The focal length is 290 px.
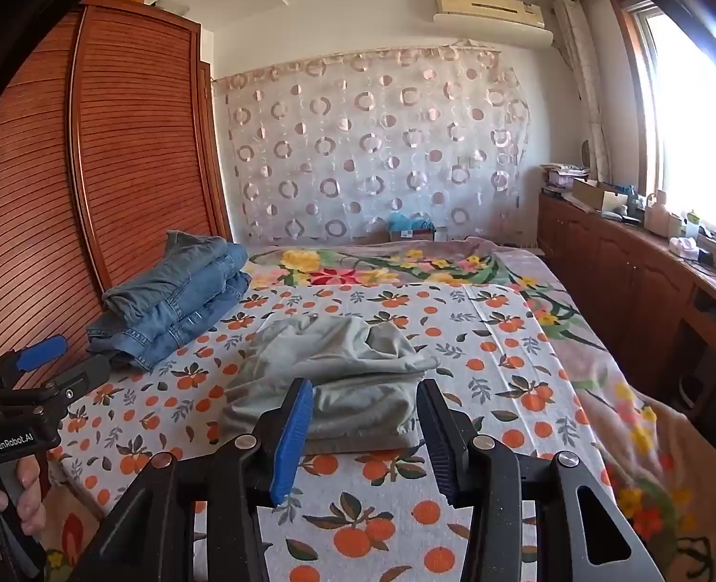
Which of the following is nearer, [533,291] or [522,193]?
[533,291]

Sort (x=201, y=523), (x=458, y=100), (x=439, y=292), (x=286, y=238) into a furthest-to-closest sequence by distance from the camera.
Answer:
(x=286, y=238) > (x=458, y=100) > (x=439, y=292) > (x=201, y=523)

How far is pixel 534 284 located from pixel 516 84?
163.4 centimetres

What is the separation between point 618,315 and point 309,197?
2143 mm

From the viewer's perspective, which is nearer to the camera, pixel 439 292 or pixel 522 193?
pixel 439 292

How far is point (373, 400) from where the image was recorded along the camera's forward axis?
0.234m

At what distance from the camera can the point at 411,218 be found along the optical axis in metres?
2.108

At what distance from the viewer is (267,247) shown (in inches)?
61.94

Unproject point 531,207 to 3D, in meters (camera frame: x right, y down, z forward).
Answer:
(1.289, -0.647, 1.883)

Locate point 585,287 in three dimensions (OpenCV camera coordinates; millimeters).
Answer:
(1296, -47, 1322)

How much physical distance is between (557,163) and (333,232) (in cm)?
180.4

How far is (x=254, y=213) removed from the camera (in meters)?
2.266

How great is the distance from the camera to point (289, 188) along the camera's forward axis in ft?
7.039

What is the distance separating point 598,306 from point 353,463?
1.616 metres

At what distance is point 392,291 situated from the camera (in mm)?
464

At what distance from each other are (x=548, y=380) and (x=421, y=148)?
1.989 metres

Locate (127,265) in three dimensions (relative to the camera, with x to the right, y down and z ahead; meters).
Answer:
(-0.817, -0.108, 0.814)

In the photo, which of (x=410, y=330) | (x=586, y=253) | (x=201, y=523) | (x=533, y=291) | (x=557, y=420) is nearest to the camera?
(x=201, y=523)

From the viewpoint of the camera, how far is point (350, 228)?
2226 millimetres

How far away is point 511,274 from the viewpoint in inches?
44.06

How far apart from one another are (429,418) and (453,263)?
4.052 ft

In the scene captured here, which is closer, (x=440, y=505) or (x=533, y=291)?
(x=440, y=505)

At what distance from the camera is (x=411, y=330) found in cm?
36.3
